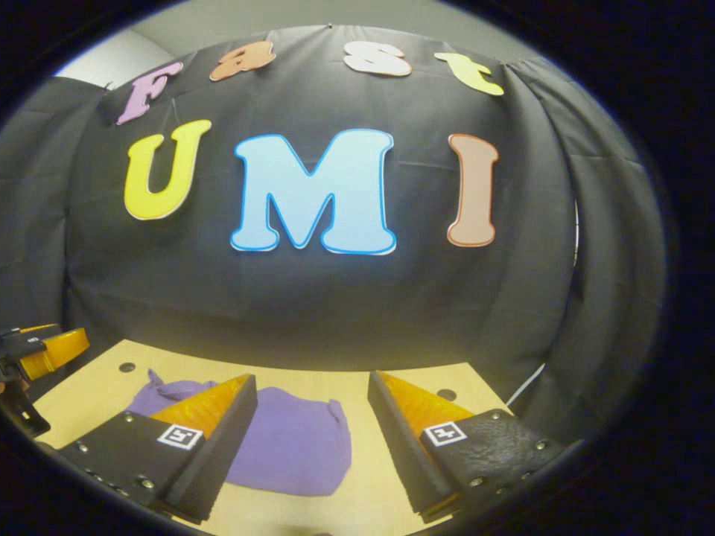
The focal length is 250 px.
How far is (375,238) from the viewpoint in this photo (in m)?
0.470

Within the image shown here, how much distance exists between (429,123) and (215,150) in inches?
19.53

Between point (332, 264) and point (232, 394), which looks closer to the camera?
point (232, 394)

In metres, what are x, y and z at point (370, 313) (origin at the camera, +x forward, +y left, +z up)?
(0.521, -0.031, -0.114)

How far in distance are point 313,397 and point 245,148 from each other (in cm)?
64.1

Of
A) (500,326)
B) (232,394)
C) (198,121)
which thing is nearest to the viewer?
(232,394)

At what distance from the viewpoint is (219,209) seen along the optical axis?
1.446 feet

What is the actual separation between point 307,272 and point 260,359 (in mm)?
288

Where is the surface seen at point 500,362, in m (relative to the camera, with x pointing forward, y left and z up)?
(0.569, -0.441, -0.303)

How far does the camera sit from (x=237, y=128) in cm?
41.1

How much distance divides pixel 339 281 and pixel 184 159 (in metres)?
0.498

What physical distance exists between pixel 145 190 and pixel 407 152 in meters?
0.640

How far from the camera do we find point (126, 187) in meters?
0.379

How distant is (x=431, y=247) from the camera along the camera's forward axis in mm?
500

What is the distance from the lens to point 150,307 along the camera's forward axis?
45.2cm

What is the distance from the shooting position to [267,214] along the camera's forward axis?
44.9 centimetres

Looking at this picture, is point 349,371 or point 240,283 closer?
point 240,283

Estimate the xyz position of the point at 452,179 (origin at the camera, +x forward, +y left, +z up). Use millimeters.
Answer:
(468, -218, 219)

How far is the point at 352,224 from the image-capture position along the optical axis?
46.0cm

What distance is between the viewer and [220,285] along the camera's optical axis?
1.535ft

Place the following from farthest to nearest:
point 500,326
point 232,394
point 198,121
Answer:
point 500,326
point 198,121
point 232,394

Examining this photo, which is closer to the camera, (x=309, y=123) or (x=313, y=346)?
(x=309, y=123)

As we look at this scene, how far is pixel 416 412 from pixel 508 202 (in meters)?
0.618
